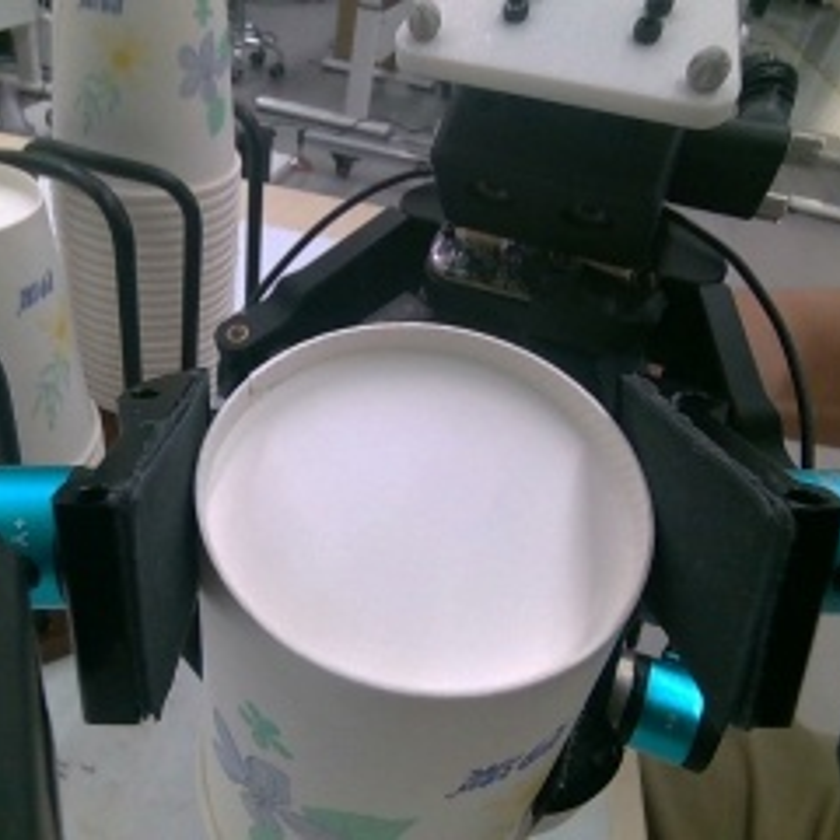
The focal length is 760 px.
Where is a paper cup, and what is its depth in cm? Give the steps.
Pixel: (421, 491)
Edge pixels: (201, 582), (642, 582)
Size in pixels = 642 - 201 = 441 px
Physical size ≈ 4.6 cm
Distance from the camera = focal length · physical size / size in pixels = 760 · 4.6 / 441 = 7.9 cm
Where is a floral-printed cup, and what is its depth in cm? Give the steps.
Pixel: (145, 103)
Edge pixels: (54, 92), (229, 92)
Size in pixels = 229 - 54 = 175 px
Physical size ≈ 5.8 cm
Distance from the camera = focal length · physical size / size in pixels = 760 · 5.8 / 175 = 25.2 cm
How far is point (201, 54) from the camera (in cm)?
25.0
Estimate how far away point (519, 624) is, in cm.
7.6
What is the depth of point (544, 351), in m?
0.16
